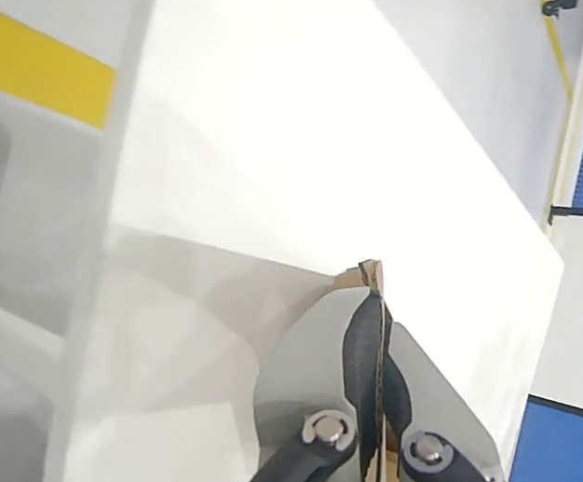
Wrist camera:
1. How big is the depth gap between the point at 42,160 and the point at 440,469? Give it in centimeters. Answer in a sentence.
The extra depth of the point at 42,160 over the point at 440,469 is 69.4 centimeters.
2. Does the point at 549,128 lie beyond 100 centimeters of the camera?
Yes
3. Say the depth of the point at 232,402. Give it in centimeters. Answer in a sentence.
The distance from the camera to the point at 232,402 comes out to 22.6 centimeters.
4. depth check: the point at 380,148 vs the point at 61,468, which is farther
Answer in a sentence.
Of the two, the point at 380,148 and the point at 61,468, the farther is the point at 380,148.
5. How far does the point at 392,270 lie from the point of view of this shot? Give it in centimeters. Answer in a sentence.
The distance between the lens and the point at 392,270 is 33.9 centimeters.
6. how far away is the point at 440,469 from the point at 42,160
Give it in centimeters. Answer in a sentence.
The Euclidean distance from the point at 42,160 to the point at 440,469 measures 81.3 centimeters.
